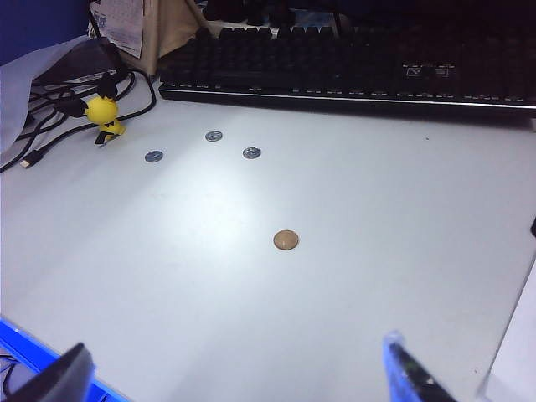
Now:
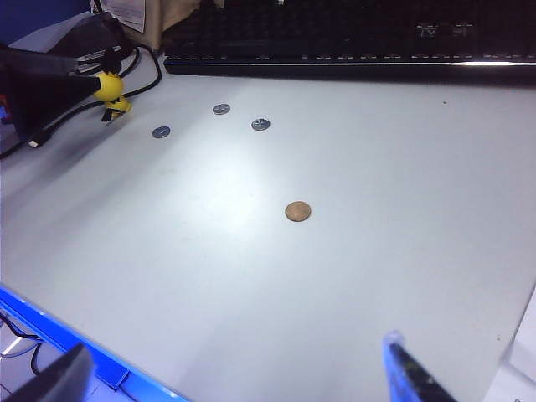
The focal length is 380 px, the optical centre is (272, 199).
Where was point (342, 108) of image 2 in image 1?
[330, 140]
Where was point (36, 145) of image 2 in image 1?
[28, 165]
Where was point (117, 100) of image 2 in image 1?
[111, 123]
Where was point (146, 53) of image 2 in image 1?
[141, 78]
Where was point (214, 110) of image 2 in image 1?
[207, 136]
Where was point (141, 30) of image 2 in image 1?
[137, 56]
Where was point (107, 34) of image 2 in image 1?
[104, 58]
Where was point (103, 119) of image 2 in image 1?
[96, 141]
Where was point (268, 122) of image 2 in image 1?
[259, 151]
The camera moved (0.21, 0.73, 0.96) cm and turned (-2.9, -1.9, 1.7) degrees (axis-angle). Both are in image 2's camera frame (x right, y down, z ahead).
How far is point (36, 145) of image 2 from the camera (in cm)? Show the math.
Match in image 1: (28, 165)
Lens distortion: small
Without the rotation = (28, 165) rotated by (2.9, 1.9, -1.7) degrees = (43, 153)
Disparity in y = 153 - 145 = 8 px, too small to triangulate
Depth by eye ≈ 41.0 cm
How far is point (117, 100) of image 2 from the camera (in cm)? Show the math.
Match in image 1: (111, 123)
Lens distortion: small
Without the rotation = (111, 123) rotated by (2.9, 1.9, -1.7) degrees = (122, 109)
Disparity in y = 109 - 100 = 9 px, too small to triangulate
Depth by eye ≈ 41.9 cm
